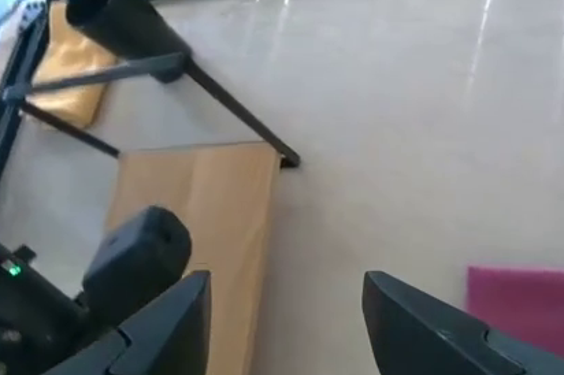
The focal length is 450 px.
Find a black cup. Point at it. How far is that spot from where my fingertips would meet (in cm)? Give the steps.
Where the fingertips would meet: pixel (299, 290), depth ≈ 10.9 cm
Black cup: pixel (117, 18), depth ≈ 44.3 cm
Forward = object depth − fingertip depth = 44.3 − 10.9 = 33.4 cm
Right of the fingertips ≈ -14.9 cm
Down from the fingertips ≈ -21.4 cm
Distance = √(forward² + right² + down²) = √(33.4² + (-14.9)² + (-21.4)²) = 42.4 cm
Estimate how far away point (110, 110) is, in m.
0.596
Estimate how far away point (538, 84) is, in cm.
34.2
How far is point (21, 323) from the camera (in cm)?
19.9
